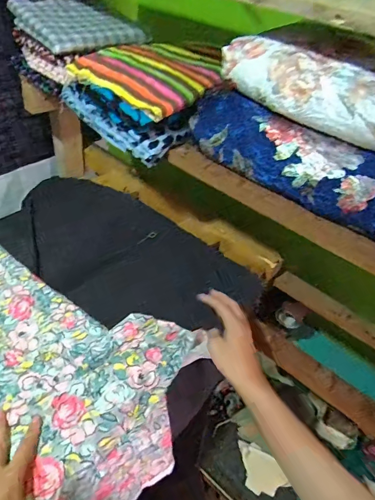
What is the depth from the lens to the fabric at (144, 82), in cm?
62.0
